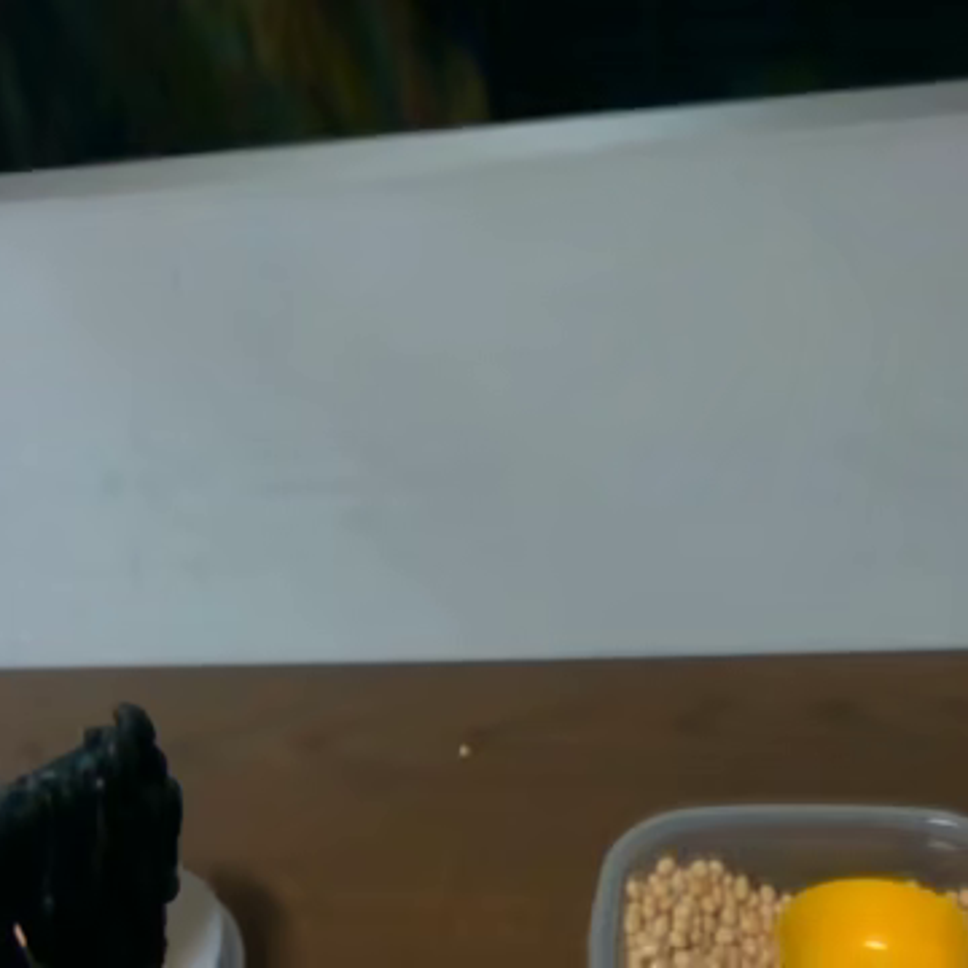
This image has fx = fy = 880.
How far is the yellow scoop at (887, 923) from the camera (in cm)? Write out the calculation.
True span ~ 6.4 cm
Edges: (778, 923), (966, 923)
Span in the image = 966 - 778 = 188 px
Distance from the camera = focal length * true span / span in the image = 880 * 6.4 / 188 = 30.0 cm
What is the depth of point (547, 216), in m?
0.57
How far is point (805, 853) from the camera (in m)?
0.34
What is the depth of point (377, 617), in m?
0.66
